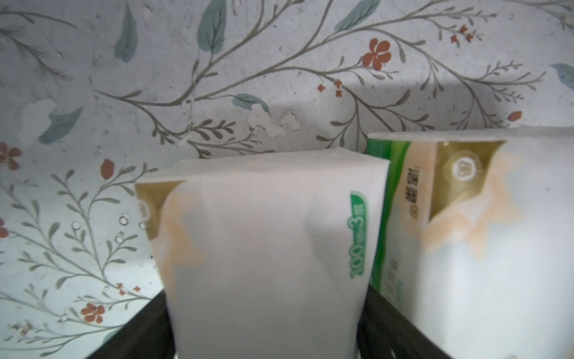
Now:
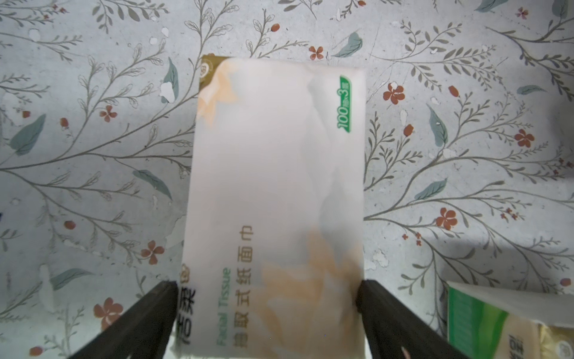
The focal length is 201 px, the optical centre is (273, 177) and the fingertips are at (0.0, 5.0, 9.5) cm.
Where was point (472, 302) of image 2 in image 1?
[383, 143]
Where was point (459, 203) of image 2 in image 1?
[395, 29]
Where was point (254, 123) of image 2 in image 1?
out of view
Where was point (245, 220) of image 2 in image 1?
out of view
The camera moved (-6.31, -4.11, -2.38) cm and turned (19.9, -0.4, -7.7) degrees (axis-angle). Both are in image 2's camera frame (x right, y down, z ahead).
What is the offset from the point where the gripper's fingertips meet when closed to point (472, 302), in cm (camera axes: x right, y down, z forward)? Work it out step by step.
In image 1: (383, 143)
Lens distortion: small
Without the rotation = (383, 143) rotated by (-19.9, 0.4, 7.7) degrees = (385, 229)
Disparity in x = 385 - 472 = -87 px
Pixels from centre = 385 - 273 = 112 px
Depth = (focal length · move right - pixels from centre · move ahead) / disparity = (201 · (-6.31) - 112 · (-2.38)) / (-87) = (-1268.31 - (-266.56)) / (-87) = -1001.75 / (-87) = 11.5 cm
Right of the camera ≈ 11.5 cm
Down from the camera ≈ 6.7 cm
From the fingertips = (right, down, depth) - fingertips = (11.5, 6.7, 11.5) - (0.0, 5.0, 9.5) = (11.5, 1.7, 2.0) cm
Between the fingers? no
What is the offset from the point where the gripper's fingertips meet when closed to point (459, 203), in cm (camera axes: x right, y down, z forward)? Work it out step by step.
In image 1: (395, 29)
Lens distortion: small, but non-square pixels can throw off triangulation
Depth by eye ≈ 14.4 cm
Right of the camera ≈ 13.4 cm
Down from the camera ≈ 1.7 cm
From the fingertips = (right, down, depth) - fingertips = (13.4, 1.7, 14.4) - (0.0, 5.0, 9.5) = (13.4, -3.3, 4.9) cm
Between the fingers? no
